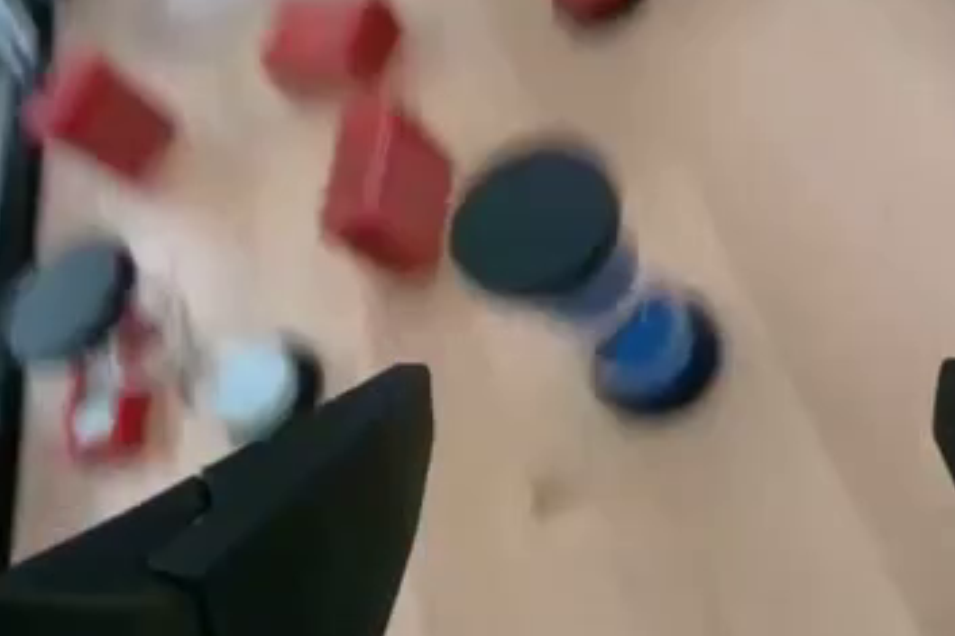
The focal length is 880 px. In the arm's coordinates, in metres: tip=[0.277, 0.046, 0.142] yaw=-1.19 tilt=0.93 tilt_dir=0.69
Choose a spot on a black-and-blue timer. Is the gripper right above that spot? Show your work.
Black-and-blue timer: pixel (574, 271)
Spot straight below the gripper: (880, 590)
Error right in the picture ≈ -0.048 m
Error up in the picture ≈ 0.060 m
Picture right, in the arm's axes = (cos(yaw), sin(yaw)) = (cos(-1.19), sin(-1.19)) = (0.372, -0.928)
Picture up, in the arm's axes = (-sin(yaw), cos(yaw)) = (0.928, 0.372)
Move = error right × picture right + error up × picture up = -0.048 × (0.372, -0.928) + 0.060 × (0.928, 0.372) = (0.038, 0.067) m
Goal = tip + move = (0.277, 0.046) + (0.038, 0.067) = (0.315, 0.113) m
Length of the move = √(0.038² + 0.067²) = 0.077 m
Lined up (within 0.02 m)? 0.077 ≥ 0.02, so no
